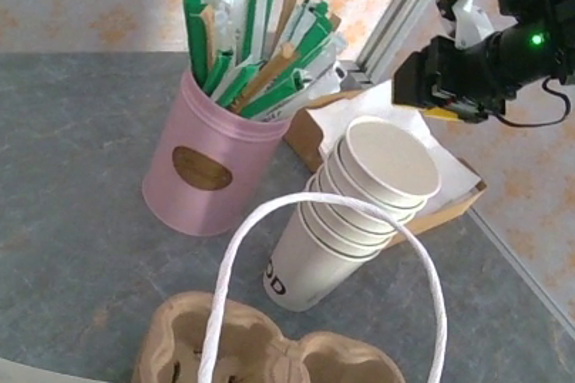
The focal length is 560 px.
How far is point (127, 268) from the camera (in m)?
0.509
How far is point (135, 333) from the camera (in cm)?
47.4
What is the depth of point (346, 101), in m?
0.760
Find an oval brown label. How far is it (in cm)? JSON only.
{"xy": [204, 172], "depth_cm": 50.0}
